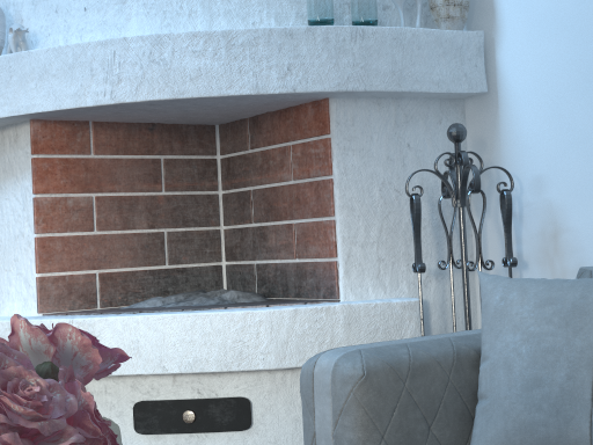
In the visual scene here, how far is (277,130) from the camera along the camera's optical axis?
3.86 m

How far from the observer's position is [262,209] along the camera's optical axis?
396 cm

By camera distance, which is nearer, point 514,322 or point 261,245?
point 514,322

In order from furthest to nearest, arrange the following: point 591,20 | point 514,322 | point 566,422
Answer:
point 591,20 > point 514,322 > point 566,422

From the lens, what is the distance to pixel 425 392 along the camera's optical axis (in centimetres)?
237

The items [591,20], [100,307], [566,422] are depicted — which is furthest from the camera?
[100,307]

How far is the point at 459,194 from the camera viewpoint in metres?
3.38

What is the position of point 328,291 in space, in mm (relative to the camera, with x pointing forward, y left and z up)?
(3619, -113, -242)

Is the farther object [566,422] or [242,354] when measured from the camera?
[242,354]

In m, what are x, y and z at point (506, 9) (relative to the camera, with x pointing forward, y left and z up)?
(3.61, -0.75, 0.76)

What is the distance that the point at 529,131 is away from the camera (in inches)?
139

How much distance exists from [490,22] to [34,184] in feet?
5.77

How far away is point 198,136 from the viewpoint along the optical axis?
13.7 feet

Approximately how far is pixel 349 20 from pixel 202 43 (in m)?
0.55

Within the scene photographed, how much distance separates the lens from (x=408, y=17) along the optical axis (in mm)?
3721

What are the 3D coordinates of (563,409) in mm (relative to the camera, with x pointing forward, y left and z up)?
(2171, -569, -399)

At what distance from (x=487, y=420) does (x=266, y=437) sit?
1.38m

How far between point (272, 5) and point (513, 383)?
1.83 meters

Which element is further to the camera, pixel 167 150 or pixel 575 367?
pixel 167 150

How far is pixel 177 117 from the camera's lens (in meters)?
3.93

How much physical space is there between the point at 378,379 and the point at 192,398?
1.39 meters

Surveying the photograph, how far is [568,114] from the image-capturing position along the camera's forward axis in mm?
3390

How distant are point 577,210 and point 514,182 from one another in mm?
302
